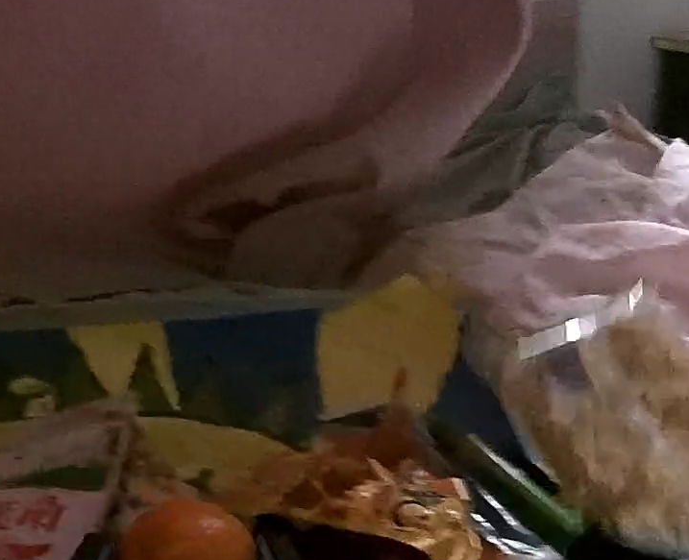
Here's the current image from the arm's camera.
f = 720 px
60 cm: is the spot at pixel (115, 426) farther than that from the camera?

no

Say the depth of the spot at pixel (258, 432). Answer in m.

0.349 m

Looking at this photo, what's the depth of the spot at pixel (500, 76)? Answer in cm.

51.7 cm

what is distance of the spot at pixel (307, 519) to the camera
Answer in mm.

245 mm

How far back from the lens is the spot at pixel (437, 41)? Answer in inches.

21.3 in

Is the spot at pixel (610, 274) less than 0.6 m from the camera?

yes

